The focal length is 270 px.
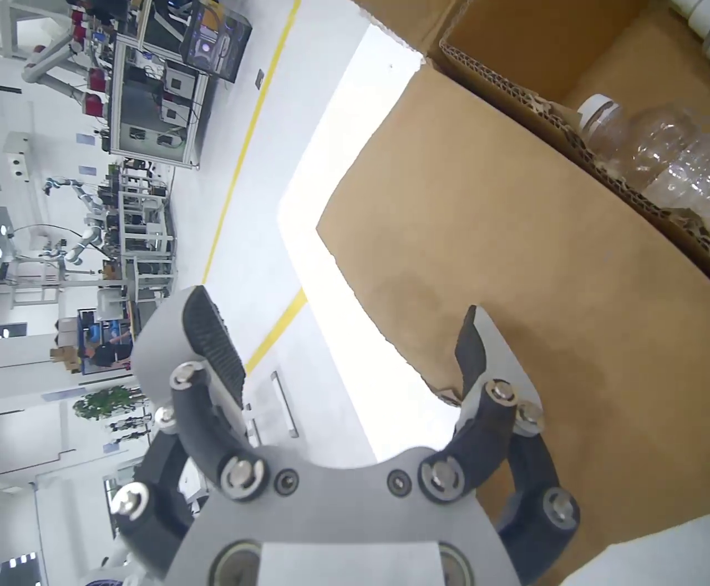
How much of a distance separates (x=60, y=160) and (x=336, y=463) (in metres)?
6.173

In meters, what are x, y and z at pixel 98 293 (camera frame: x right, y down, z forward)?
(-4.177, -0.057, 4.279)

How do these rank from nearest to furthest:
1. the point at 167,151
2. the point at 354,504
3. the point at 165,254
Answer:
the point at 354,504, the point at 167,151, the point at 165,254

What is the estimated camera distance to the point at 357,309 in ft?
1.411

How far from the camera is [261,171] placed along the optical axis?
6.455 ft

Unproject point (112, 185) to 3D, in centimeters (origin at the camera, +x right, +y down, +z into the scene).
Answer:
(-401.4, -192.0, 432.8)

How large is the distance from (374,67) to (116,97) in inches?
133.32

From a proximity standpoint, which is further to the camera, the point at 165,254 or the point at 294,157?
the point at 165,254

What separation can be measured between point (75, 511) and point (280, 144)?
25.018ft

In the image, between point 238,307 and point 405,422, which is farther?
point 238,307

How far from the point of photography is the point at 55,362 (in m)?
4.323

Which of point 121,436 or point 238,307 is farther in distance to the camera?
point 121,436

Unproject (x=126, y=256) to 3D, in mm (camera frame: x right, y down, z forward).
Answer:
(-3491, -647, 4089)

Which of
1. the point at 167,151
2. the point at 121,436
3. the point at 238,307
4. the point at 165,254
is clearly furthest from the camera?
the point at 121,436

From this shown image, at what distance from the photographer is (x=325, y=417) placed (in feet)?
5.077

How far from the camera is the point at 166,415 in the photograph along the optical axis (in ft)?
0.244

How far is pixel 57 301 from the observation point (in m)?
4.530

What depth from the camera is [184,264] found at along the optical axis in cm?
391.6

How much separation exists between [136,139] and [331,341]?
11.923ft

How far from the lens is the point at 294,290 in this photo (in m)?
1.710

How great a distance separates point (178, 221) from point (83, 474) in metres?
5.459

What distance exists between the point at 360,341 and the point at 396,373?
8.0cm

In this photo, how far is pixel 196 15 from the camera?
1837 millimetres
